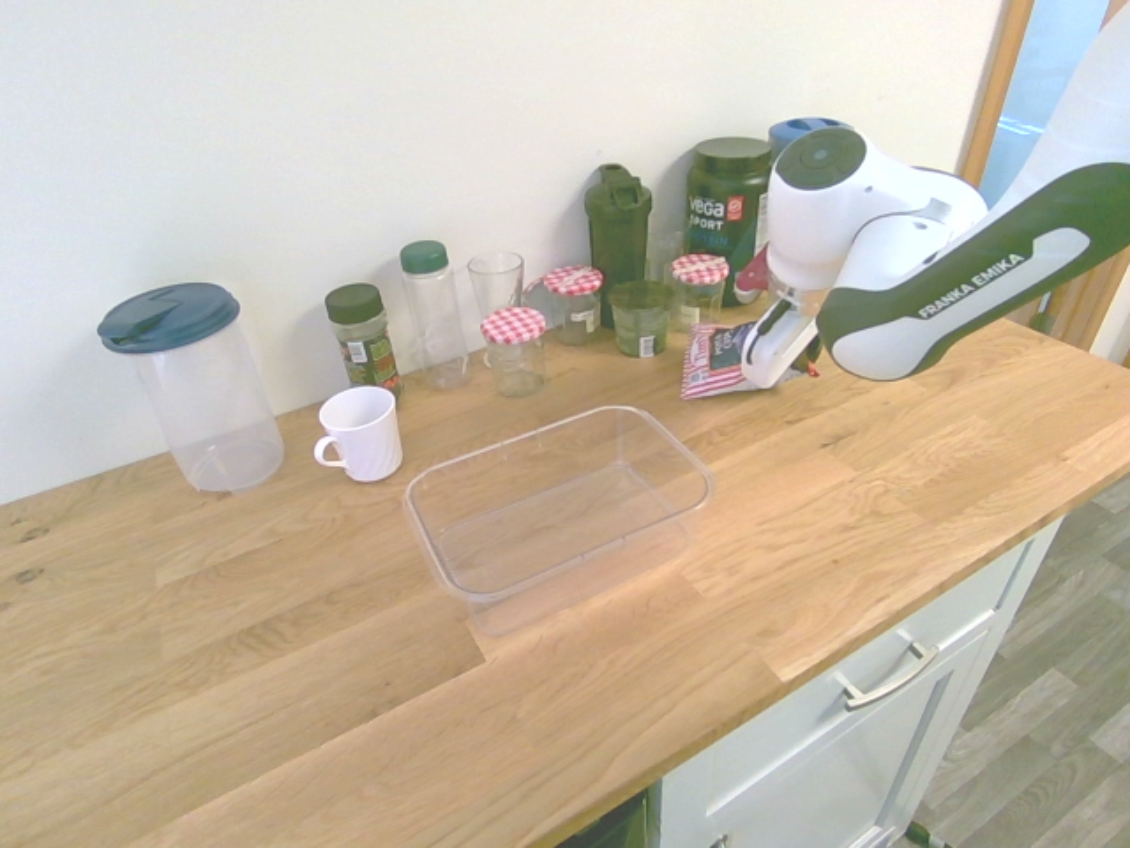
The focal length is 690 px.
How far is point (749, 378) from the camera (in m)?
0.744
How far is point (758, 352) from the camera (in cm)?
70.0
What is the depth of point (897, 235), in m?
0.542
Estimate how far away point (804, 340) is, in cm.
74.7
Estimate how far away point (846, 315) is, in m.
0.534
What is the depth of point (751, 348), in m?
0.691
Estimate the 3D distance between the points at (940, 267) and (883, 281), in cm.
6.1
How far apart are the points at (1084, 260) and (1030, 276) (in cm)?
2.9
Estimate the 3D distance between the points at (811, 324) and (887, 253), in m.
0.197
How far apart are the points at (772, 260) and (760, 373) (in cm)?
12.0
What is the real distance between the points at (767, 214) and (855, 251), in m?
0.084
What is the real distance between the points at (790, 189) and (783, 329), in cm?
16.9
